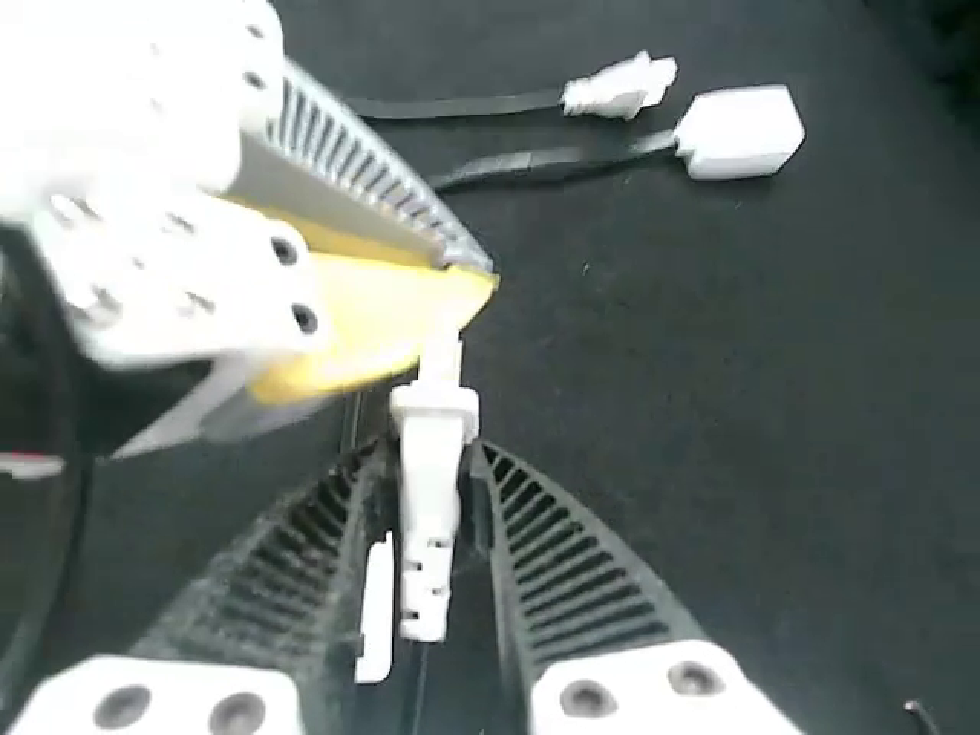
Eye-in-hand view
width of the small white plug at (737, 133) in scene = 4.2 centimetres.
the small white plug at (737, 133) long side = 6.0 centimetres.
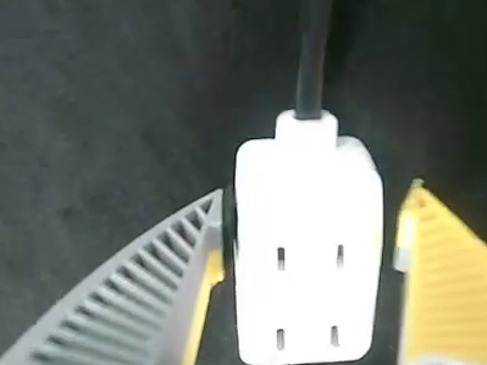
width of the white two-prong plug at (308, 183) in scene = 3.0 centimetres.
